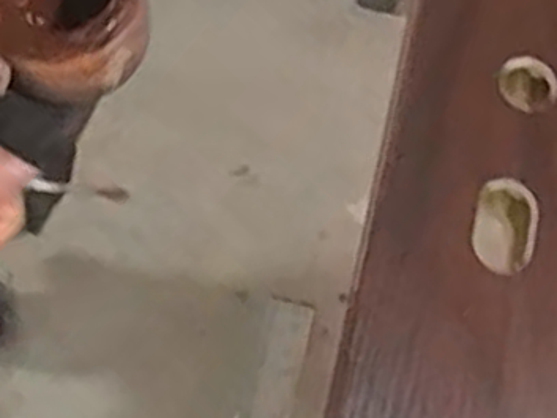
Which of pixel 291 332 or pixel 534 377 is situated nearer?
pixel 534 377

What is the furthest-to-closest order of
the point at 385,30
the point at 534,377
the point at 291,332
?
the point at 385,30
the point at 291,332
the point at 534,377

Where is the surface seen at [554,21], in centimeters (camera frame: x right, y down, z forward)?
(10.6, -7.3, 41.6)

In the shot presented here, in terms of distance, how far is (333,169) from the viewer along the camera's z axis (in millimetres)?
1303

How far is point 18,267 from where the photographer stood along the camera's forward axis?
125.2cm

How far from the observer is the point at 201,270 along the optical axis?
1249mm

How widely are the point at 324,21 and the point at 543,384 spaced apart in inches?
40.81

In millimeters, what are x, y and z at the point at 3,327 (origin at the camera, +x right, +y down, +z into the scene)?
(-327, 142, 1232)

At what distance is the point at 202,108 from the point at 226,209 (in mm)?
140

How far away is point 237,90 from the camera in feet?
4.393

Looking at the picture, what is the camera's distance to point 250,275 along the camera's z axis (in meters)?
1.251

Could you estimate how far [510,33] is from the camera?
41.3cm

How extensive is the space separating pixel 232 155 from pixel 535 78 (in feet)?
2.993

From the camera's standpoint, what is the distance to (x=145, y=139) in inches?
51.31

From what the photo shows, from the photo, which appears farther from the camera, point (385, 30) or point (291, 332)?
point (385, 30)

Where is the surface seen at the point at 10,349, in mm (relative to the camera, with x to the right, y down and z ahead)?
(-320, 169, 1236)

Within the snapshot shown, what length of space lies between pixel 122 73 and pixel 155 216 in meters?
0.912

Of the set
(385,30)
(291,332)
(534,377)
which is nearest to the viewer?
(534,377)

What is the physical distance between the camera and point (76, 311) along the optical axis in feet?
4.083

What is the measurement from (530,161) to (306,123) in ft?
3.057

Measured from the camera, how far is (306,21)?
136.5cm

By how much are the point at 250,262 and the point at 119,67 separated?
91.0 cm
